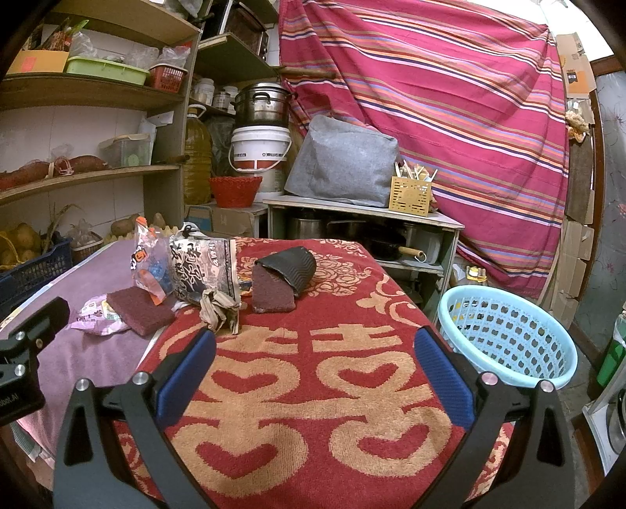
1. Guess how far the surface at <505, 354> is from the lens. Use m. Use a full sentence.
The distance between the lens and the surface at <505, 354> is 0.319 meters.
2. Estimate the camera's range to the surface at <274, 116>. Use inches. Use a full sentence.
Measured from the camera, the surface at <274, 116> is 38.8 inches away.
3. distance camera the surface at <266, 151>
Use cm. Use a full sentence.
Relative to the camera, the surface at <266, 151> sits at a depth of 102.6 centimeters.
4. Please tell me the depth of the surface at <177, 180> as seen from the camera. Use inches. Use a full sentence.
The surface at <177, 180> sits 32.4 inches from the camera.
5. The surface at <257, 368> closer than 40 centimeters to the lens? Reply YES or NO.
YES
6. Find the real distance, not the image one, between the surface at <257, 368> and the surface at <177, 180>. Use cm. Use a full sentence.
As the crow flies, the surface at <257, 368> to the surface at <177, 180> is 89.6 centimeters.
